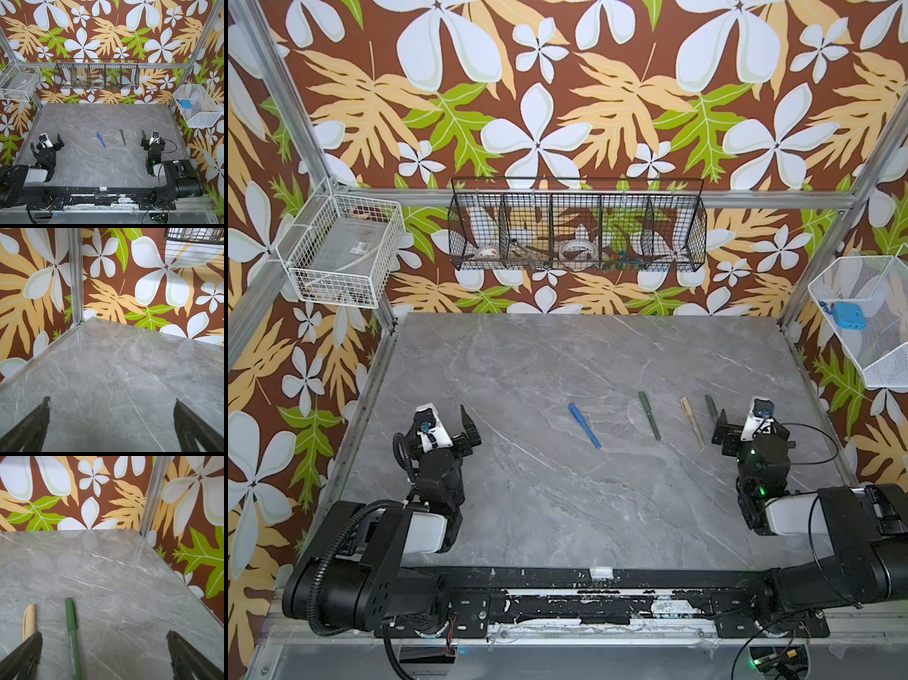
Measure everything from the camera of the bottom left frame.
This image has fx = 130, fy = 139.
**Check the distance from my fingertips to the clipped cap near (71, 612). In cm, please. A rough figure will do.**
From the fingertips, the distance to the clipped cap near (71, 612) comes to 13 centimetres.

**Determine how far the end effector tips are from the tan pen near (29, 620). In cm, please. A rough figure will do.**
Distance from the claw tips to the tan pen near (29, 620) is estimated at 15 centimetres.

